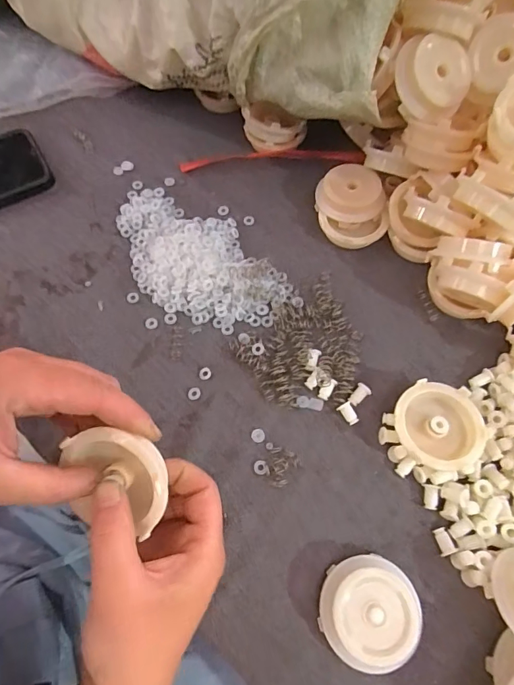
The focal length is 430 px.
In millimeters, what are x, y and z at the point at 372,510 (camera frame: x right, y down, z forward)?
(77, 111, 284)

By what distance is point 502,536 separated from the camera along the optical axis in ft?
0.879

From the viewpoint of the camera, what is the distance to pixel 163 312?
34.0cm

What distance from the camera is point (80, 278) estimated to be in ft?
1.155

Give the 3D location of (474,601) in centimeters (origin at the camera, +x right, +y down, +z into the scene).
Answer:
(13.3, 15.8, 26.2)

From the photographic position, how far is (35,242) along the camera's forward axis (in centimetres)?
36.6

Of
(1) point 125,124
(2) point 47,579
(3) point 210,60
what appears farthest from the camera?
(1) point 125,124

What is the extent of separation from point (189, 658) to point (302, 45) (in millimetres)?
475

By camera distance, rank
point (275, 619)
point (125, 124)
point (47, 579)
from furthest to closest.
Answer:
point (125, 124)
point (47, 579)
point (275, 619)

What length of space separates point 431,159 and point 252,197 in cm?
15.3

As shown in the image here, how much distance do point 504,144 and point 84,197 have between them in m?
0.336

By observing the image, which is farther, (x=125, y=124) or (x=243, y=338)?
(x=125, y=124)

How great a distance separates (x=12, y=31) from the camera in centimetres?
46.7

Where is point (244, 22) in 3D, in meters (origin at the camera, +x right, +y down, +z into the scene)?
(-0.009, -0.236, 0.315)

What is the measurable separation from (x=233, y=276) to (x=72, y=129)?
231 millimetres

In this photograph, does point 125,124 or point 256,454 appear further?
point 125,124

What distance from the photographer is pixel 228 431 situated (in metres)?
0.303

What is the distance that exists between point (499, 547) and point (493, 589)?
0.094ft

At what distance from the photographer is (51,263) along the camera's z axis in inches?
14.06

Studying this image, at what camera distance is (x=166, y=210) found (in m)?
0.378

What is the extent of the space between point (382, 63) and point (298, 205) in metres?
0.120

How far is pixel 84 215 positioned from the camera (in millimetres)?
378
